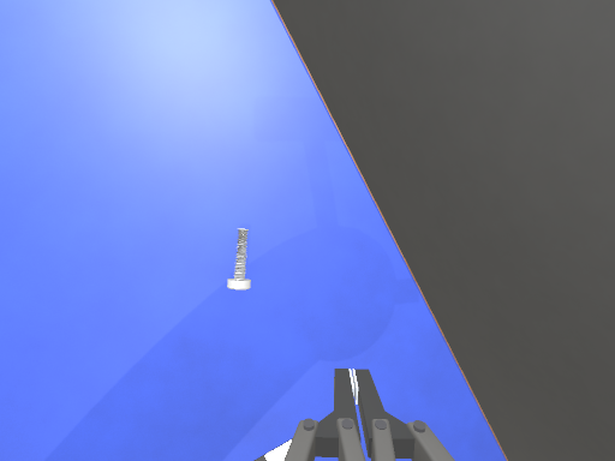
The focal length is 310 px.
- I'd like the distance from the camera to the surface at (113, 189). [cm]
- About 20.6 cm.
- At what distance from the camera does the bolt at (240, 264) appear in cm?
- About 20.8 cm.
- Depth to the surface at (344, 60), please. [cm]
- About 84.8 cm.
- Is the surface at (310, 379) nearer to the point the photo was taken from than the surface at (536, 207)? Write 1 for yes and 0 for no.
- 1
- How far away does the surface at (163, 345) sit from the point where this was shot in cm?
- About 20.7 cm.
